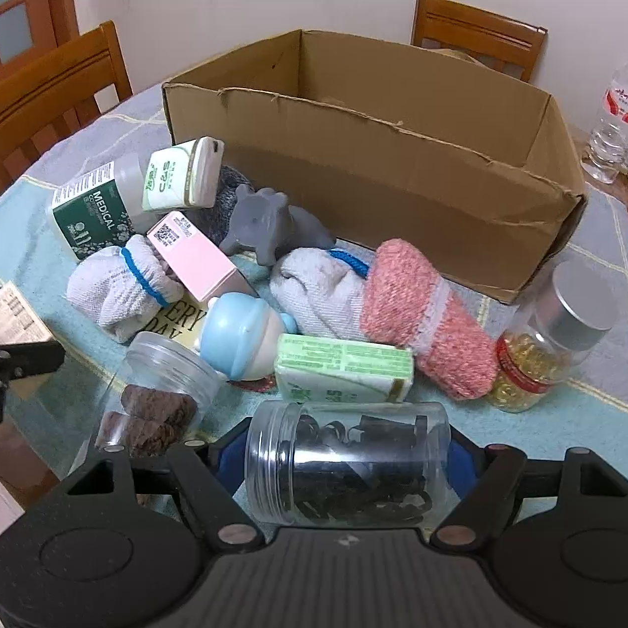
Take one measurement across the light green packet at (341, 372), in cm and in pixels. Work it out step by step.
True span ≈ 6.4 cm
Endpoints: (274, 366), (413, 380)
Span in pixels = sqrt((413 - 274)^2 + (380 - 366)^2) = 140 px
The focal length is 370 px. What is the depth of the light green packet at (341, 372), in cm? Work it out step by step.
Distance = focal length * true span / span in pixels = 370 * 6.4 / 140 = 16.9 cm
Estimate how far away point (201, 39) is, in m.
1.039
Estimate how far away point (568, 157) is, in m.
0.199
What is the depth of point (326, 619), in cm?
3.8
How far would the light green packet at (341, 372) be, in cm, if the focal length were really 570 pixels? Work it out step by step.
Distance = focal length * true span / span in pixels = 570 * 6.4 / 140 = 26.1 cm
